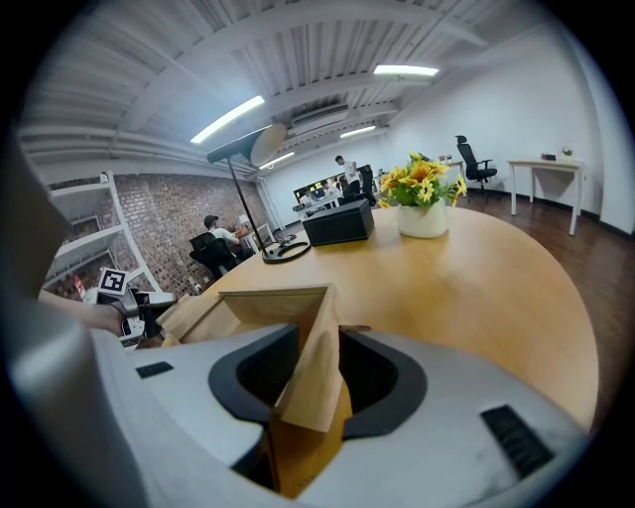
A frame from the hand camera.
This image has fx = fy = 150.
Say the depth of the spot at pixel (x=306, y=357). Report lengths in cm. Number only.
8.3
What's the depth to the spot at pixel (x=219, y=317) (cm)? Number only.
21.0
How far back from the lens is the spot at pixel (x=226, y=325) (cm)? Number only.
21.7
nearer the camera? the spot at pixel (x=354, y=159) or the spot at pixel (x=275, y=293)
spot at pixel (x=275, y=293)
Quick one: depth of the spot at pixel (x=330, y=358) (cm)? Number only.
10.9
